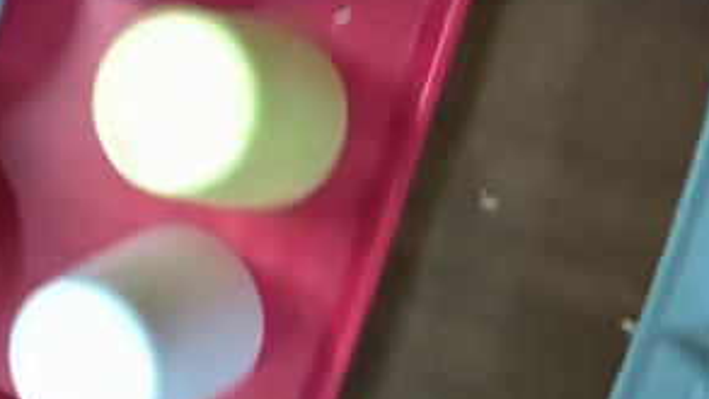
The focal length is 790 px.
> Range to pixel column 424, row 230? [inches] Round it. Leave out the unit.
12
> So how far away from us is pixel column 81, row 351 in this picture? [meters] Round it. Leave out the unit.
0.24
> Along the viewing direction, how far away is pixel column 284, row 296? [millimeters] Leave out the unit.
315
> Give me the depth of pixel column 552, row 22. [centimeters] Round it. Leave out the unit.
29
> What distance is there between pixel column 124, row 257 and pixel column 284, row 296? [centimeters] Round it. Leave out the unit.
7
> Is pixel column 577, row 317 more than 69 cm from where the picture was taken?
no
